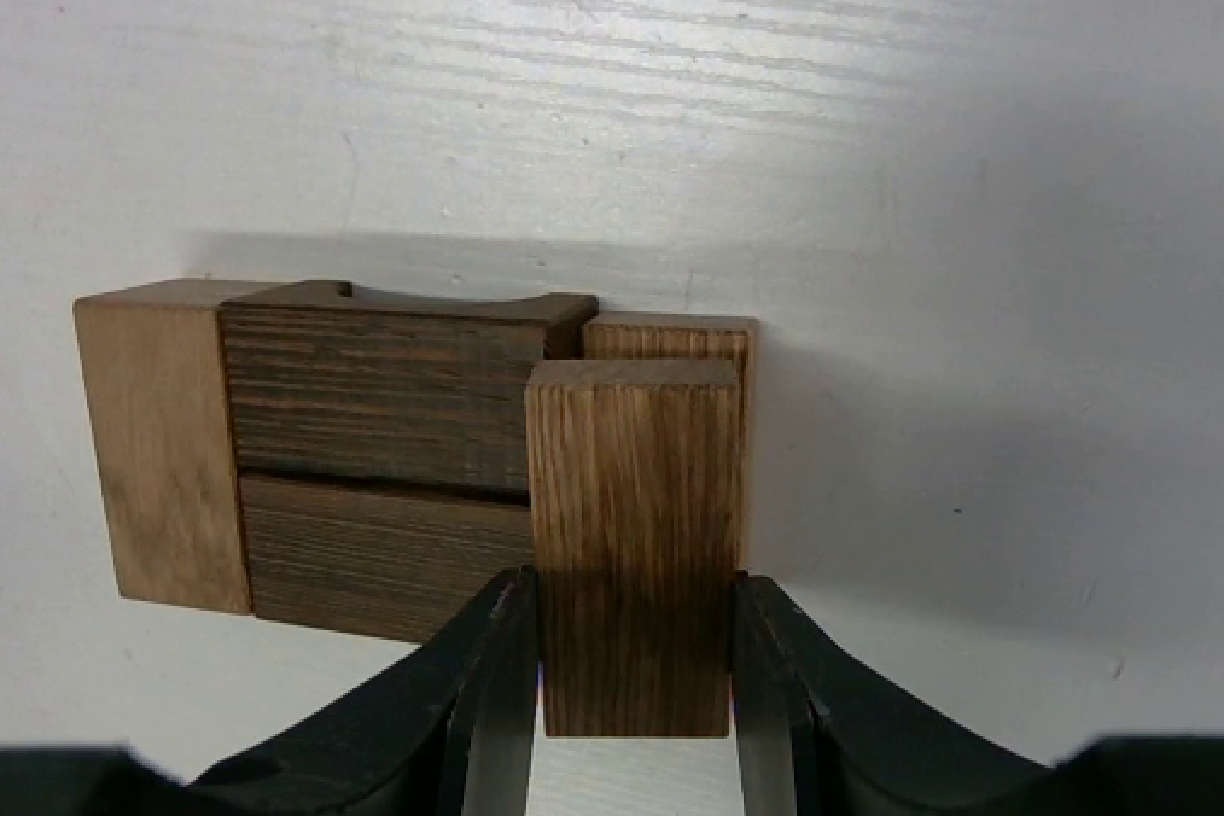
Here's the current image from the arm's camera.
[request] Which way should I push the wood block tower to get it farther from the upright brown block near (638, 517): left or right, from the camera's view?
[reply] left
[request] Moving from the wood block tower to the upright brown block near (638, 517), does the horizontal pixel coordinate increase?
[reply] yes
